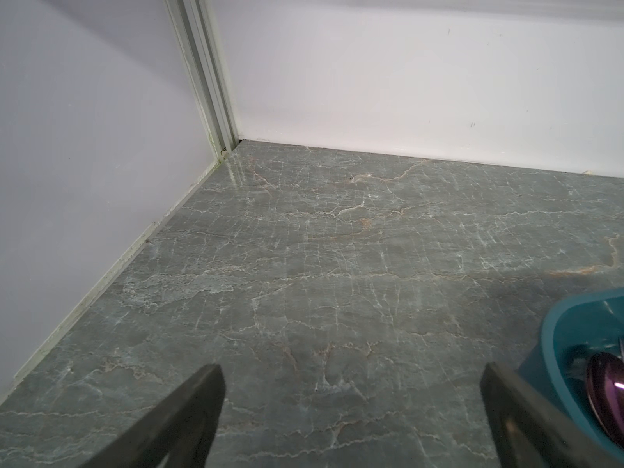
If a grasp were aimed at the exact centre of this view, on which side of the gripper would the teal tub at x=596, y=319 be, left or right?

right

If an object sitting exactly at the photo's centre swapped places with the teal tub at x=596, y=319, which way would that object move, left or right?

right

